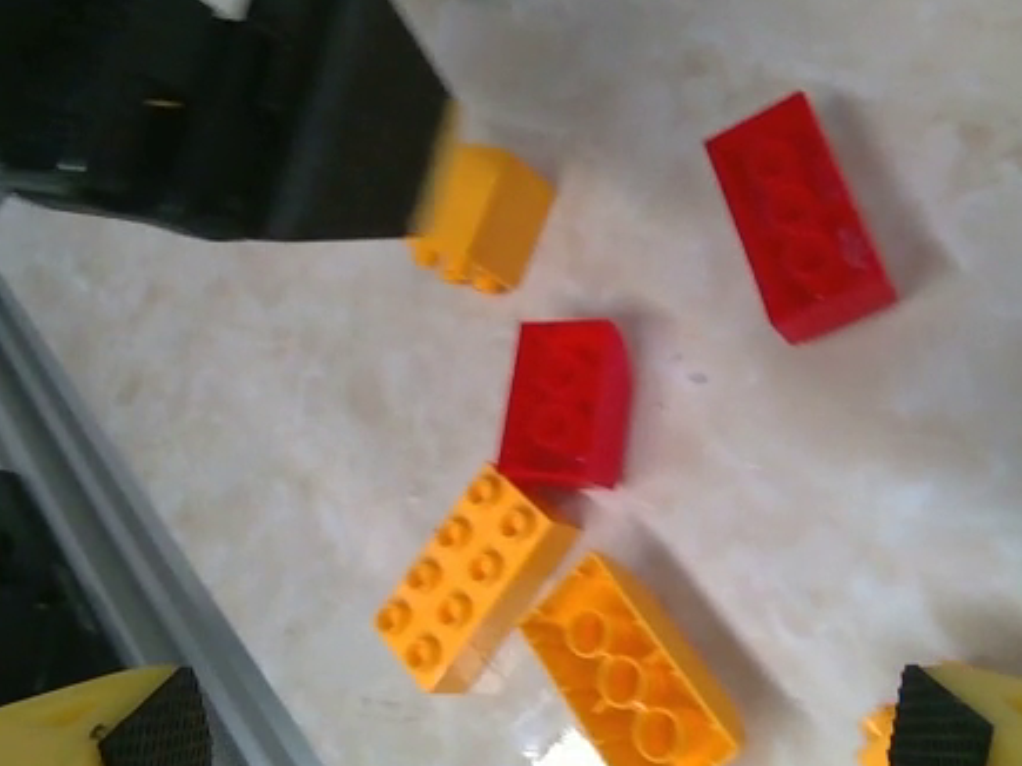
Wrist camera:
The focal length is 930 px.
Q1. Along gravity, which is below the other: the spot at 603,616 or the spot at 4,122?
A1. The spot at 603,616.

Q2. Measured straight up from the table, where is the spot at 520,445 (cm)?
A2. 2.2 cm.

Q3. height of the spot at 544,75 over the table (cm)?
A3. 0.0 cm.

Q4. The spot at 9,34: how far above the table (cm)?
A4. 17.8 cm.

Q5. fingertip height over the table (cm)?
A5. 16.1 cm.

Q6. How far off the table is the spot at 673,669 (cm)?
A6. 1.7 cm.

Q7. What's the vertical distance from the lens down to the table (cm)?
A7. 24.8 cm.

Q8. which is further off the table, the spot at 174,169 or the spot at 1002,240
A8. The spot at 174,169.

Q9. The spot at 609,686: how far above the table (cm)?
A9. 2.1 cm.

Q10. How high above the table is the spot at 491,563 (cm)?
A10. 2.3 cm.

